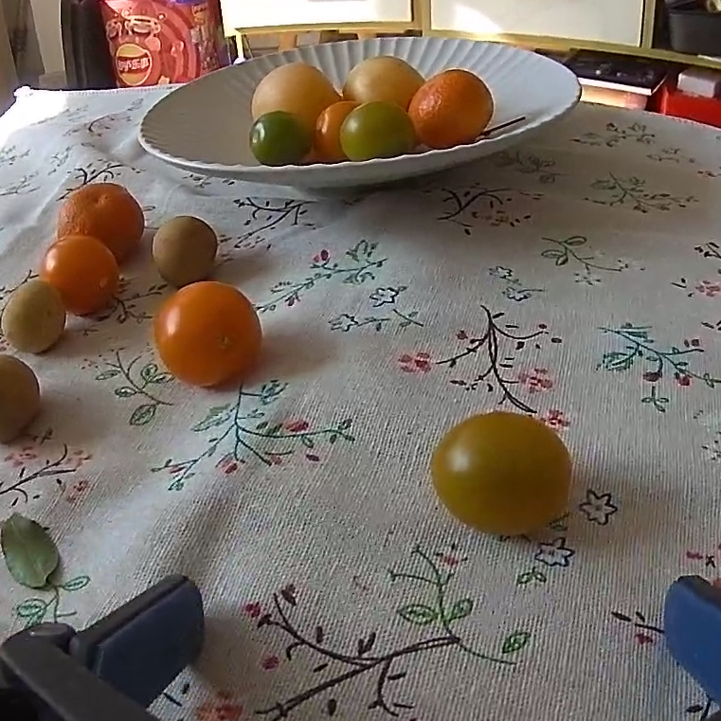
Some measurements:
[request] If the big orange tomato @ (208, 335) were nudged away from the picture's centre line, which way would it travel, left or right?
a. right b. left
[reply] b
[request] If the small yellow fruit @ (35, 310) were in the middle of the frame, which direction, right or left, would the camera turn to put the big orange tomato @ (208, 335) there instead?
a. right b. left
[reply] a
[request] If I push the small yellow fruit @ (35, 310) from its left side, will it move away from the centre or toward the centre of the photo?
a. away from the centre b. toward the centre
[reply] b
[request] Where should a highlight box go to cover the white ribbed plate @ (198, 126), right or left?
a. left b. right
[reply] a
